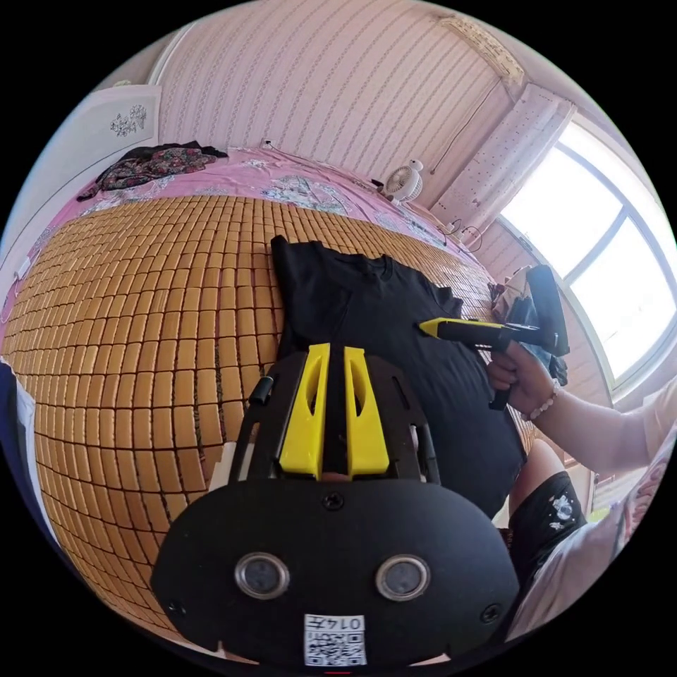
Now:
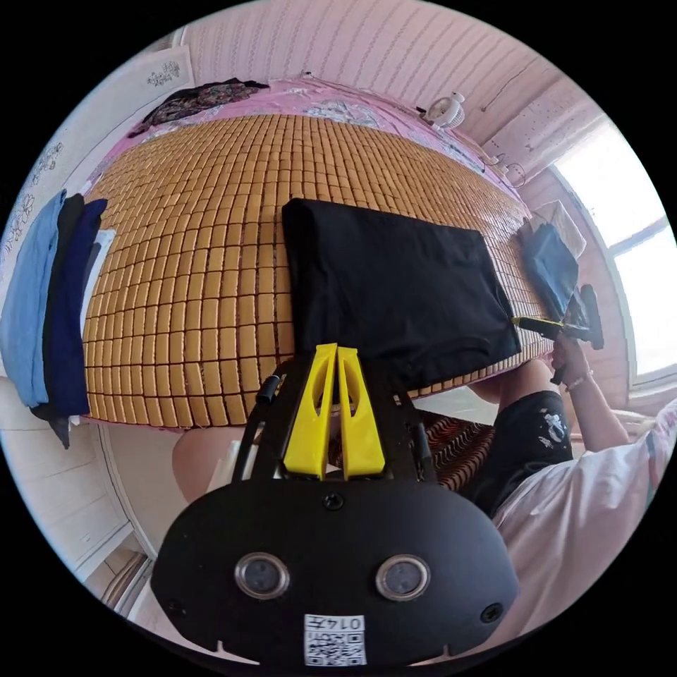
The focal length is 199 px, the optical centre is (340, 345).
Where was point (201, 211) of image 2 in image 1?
[129, 403]
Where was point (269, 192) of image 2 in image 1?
[228, 361]
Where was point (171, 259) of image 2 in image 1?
[115, 496]
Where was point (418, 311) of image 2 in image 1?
hidden
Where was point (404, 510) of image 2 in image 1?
on the gripper
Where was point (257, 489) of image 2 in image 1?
on the gripper
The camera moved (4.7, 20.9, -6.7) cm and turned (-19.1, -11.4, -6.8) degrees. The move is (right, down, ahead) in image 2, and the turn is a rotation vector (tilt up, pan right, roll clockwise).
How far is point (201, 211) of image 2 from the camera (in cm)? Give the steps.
Same point in image 1: (129, 403)
Lens distortion: too large to triangulate
Depth ~ 23.9 cm
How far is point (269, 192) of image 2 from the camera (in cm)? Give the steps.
Same point in image 1: (228, 361)
Lens distortion: too large to triangulate
Depth ~ 27.9 cm
